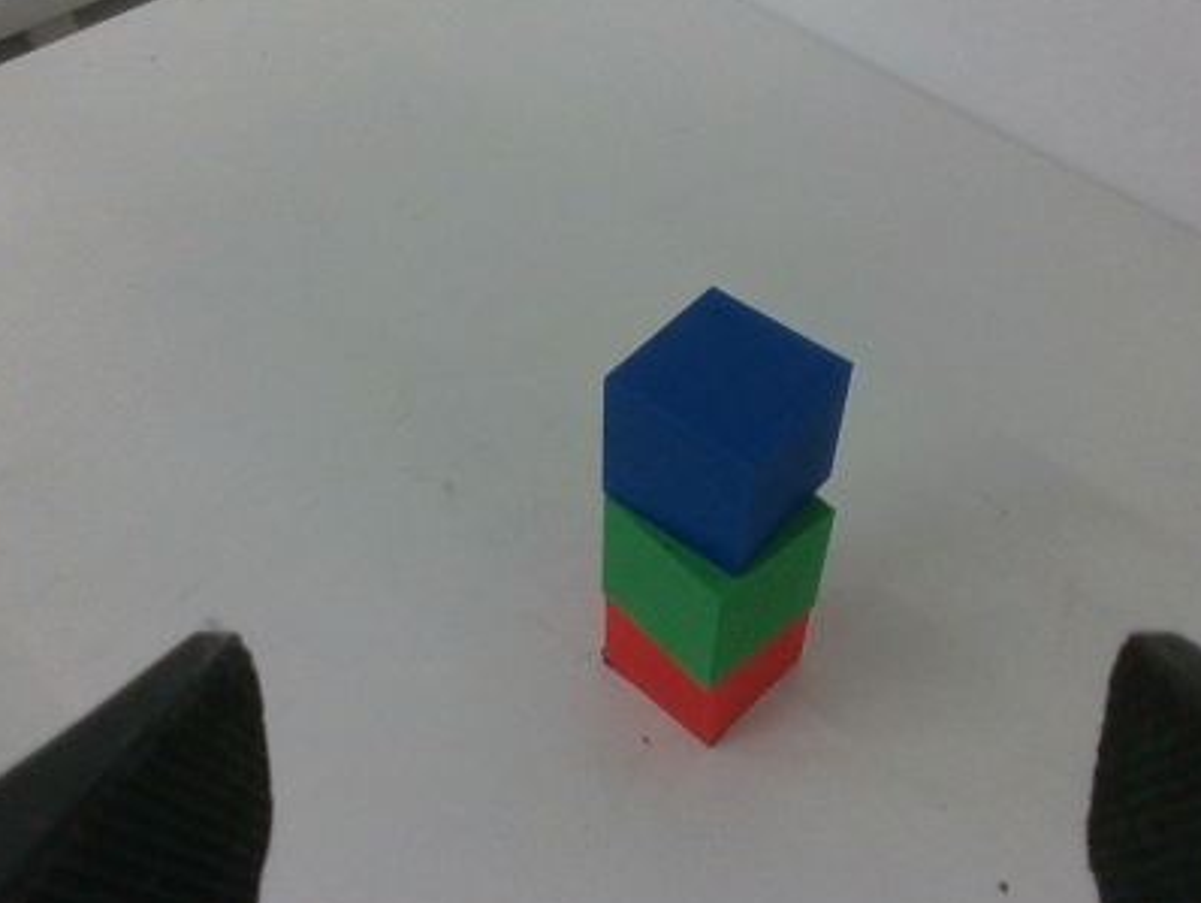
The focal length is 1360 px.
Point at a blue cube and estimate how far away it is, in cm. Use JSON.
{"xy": [725, 391], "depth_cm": 36.9}
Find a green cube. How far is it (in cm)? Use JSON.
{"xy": [707, 614], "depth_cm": 40.4}
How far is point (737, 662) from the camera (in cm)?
43.6
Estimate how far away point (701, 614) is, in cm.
40.7
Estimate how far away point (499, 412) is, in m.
0.560
